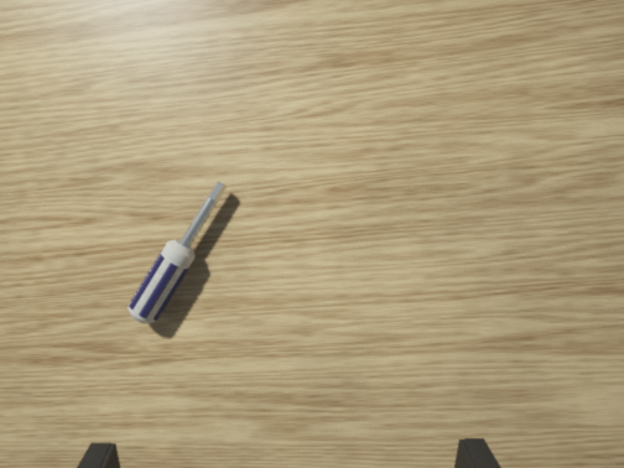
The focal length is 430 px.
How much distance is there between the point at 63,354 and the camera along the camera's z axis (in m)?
0.256

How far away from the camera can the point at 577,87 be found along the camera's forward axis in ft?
0.766

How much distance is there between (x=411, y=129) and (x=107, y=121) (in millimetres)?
175

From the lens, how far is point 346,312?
24.5 cm

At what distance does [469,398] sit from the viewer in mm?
243

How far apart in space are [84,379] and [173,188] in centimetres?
12.7

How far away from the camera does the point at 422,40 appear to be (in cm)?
23.7

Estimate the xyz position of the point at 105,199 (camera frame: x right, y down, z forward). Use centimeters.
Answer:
(-12.2, -2.0, 25.1)

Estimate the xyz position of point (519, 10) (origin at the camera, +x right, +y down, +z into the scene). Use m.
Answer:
(0.109, -0.118, 0.234)

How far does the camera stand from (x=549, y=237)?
23.7 cm

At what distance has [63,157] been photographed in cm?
25.1

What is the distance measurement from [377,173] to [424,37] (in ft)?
0.254

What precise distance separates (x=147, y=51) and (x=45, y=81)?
0.066 metres

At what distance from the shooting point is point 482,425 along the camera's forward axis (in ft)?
0.797
